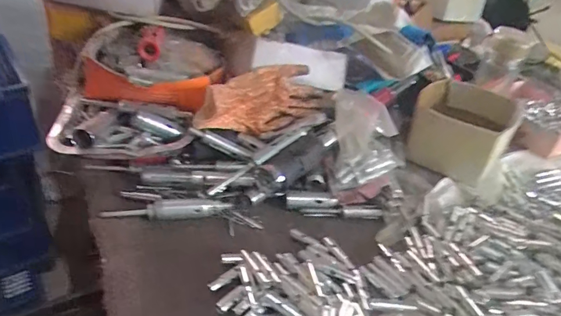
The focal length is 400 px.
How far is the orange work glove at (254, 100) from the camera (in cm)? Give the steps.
Opposite edges: (193, 125), (332, 92)
Physical size: about 20.8 cm
Size in the image = sqrt((332 - 193)^2 + (125 - 92)^2) = 143 px
Depth = focal length * physical size / size in the image = 400 * 20.8 / 143 = 58.2 cm
